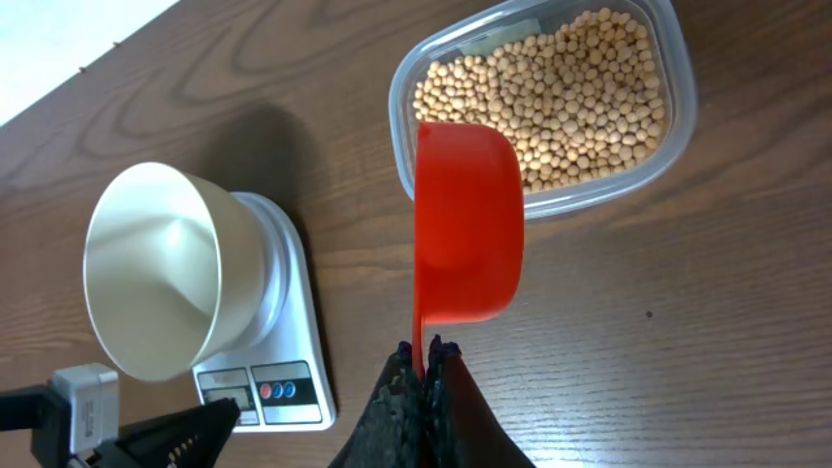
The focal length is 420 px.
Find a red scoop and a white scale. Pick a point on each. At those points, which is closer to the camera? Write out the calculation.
Red scoop: pixel (469, 190), depth: about 9.9 cm
White scale: pixel (267, 375), depth: about 37.4 cm
Comparison: 9.9 < 37.4
Answer: red scoop
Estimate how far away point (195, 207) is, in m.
0.373
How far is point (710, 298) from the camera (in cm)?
25.0
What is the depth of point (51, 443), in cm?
23.2
